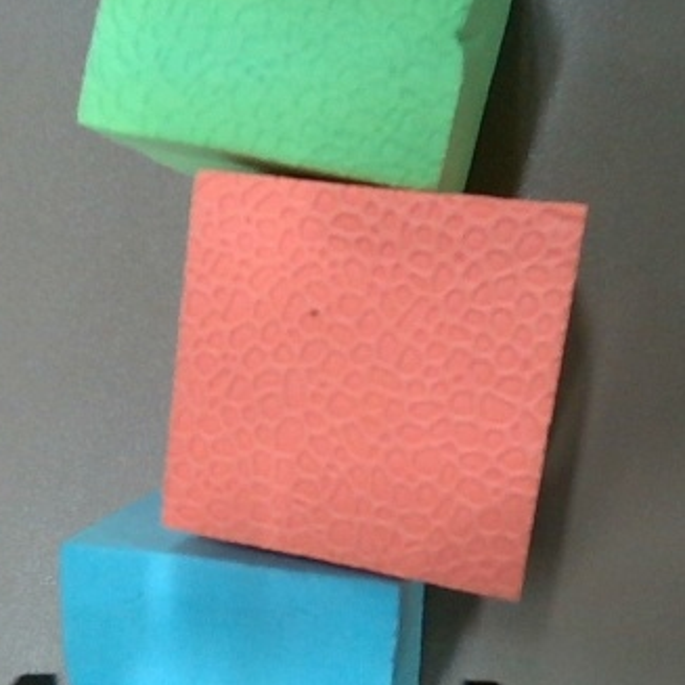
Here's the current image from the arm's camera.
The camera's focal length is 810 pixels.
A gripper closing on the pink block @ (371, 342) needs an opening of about 6.1 cm.
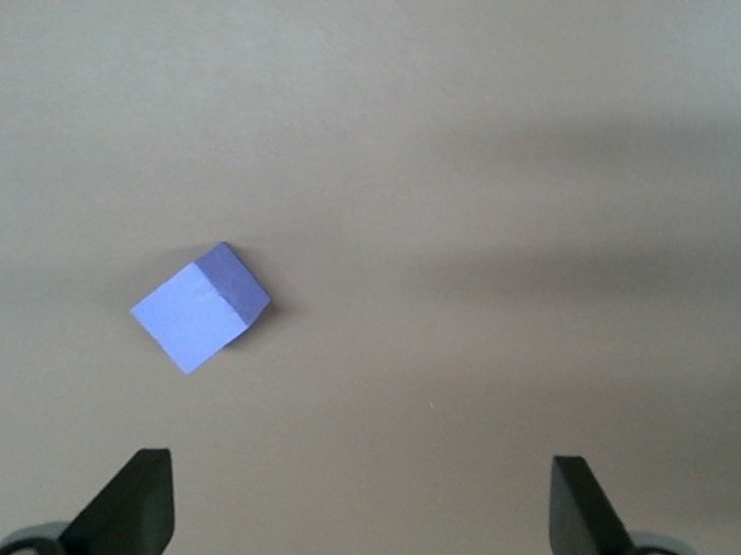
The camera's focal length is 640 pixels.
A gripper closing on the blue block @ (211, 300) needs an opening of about 7.8 cm.
